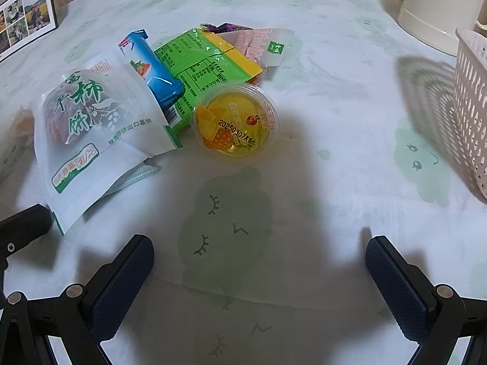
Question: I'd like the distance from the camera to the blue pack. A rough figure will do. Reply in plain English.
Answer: It's about 5 inches away.

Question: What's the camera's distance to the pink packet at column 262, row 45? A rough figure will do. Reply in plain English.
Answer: Around 6 inches.

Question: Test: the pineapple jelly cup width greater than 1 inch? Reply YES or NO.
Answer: YES

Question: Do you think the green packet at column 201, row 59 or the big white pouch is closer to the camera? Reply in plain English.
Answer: The big white pouch.

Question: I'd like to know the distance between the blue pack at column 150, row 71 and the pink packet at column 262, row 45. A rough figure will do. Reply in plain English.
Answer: It comes to 3 inches.

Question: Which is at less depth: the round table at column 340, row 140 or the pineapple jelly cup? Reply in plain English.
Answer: Pretty sure it's the pineapple jelly cup.

